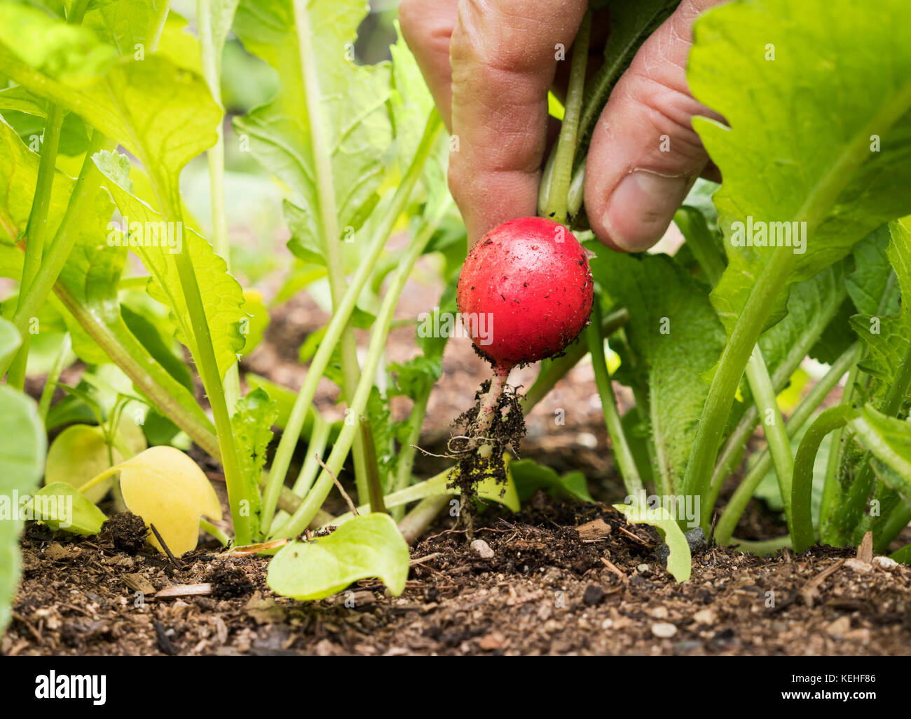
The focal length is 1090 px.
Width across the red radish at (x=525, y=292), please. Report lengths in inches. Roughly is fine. 1 inch wide.
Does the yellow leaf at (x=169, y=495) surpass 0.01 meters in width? Yes.
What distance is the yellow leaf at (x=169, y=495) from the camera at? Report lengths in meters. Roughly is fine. Depth: 0.22 meters.
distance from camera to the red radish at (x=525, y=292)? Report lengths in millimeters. I'd say 216 millimeters.
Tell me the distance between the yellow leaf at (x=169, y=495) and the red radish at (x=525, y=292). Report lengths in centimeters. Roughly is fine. Estimated: 8 centimeters.
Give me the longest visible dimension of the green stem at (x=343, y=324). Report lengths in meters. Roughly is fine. Probably 0.10 meters.
